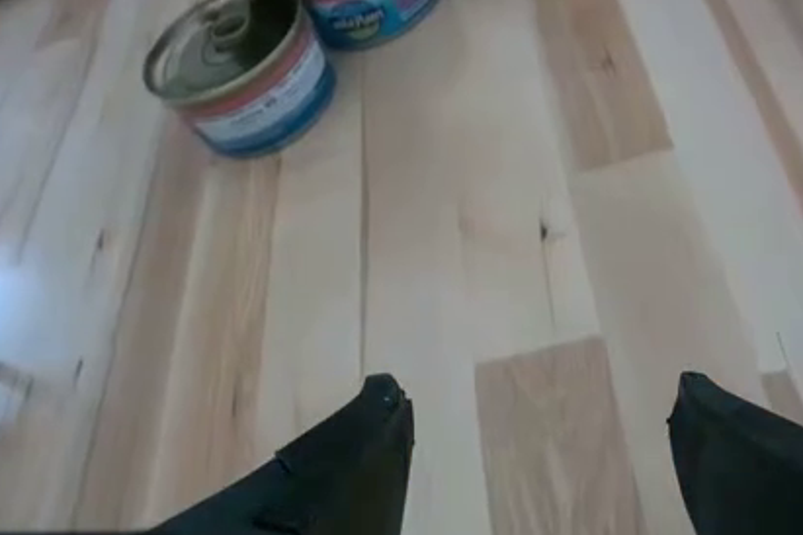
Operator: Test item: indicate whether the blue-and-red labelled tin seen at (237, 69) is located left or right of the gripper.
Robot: Left.
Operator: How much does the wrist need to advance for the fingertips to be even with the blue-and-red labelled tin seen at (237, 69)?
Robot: Approx. 0.213 metres.
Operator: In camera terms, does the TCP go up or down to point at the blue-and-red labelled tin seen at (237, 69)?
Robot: Up.
